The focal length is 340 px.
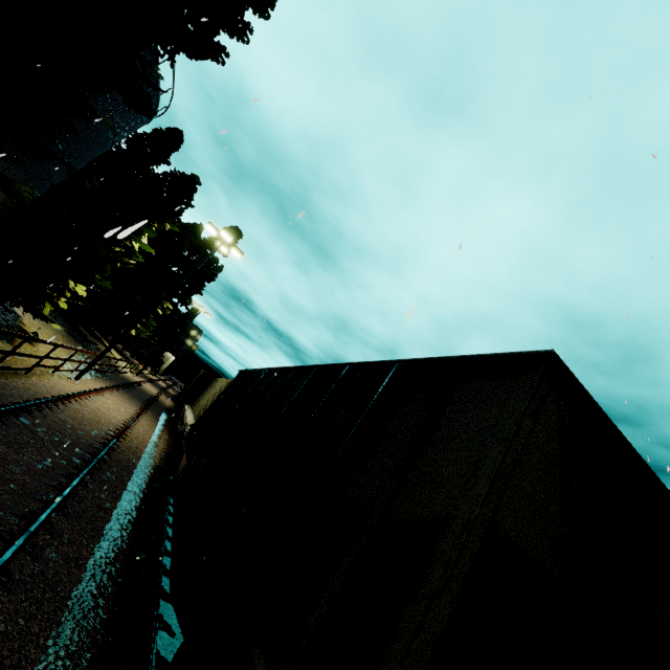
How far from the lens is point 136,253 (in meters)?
14.7

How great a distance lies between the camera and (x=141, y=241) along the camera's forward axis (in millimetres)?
15398

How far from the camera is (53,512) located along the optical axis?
5.39 m

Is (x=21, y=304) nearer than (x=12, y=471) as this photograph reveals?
No

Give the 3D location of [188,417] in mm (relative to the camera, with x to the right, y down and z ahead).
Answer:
(-7213, 4059, 16547)

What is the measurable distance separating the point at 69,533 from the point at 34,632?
6.72 feet

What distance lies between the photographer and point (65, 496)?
235 inches

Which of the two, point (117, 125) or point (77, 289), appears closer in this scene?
point (77, 289)

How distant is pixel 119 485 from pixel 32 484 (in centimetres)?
294

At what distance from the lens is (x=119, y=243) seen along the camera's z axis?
15047mm

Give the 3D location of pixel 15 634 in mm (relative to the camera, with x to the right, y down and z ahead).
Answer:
(-3243, 3041, 3396)

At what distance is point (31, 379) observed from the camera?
11.4 m

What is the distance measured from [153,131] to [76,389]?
80.4 feet

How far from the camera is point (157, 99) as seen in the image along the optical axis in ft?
62.1

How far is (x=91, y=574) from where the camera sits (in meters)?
4.97

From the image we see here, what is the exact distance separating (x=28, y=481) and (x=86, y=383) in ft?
40.1

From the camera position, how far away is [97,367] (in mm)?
21812

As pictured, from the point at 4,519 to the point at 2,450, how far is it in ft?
7.01

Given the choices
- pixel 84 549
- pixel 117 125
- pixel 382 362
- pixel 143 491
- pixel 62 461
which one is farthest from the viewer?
pixel 117 125

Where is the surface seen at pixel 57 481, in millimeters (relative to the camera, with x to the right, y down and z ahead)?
(-5305, 2788, 6395)

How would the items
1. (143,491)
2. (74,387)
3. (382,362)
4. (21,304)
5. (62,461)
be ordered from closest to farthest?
(382,362), (62,461), (143,491), (21,304), (74,387)

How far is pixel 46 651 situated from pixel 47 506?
2505 mm
